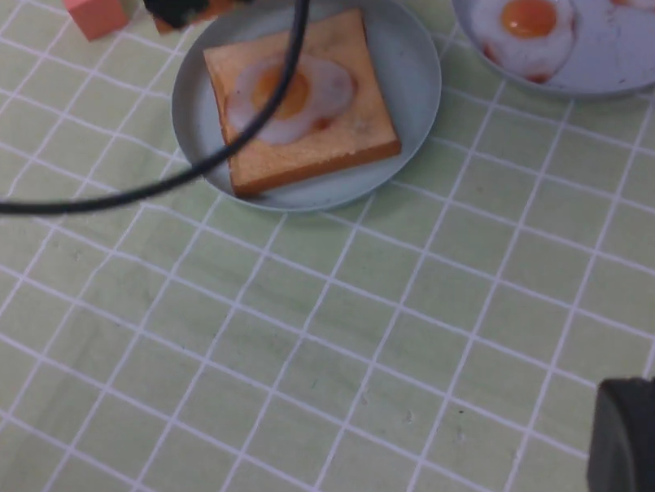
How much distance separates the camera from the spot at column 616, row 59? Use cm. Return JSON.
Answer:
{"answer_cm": 49.4}
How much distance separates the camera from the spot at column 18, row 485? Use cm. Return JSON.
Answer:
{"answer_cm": 45.0}
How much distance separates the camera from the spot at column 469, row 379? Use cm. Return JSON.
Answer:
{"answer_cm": 42.9}
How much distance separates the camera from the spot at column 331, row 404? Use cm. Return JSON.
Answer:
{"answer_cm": 43.7}
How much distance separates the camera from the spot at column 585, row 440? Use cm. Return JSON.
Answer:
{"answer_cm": 40.3}
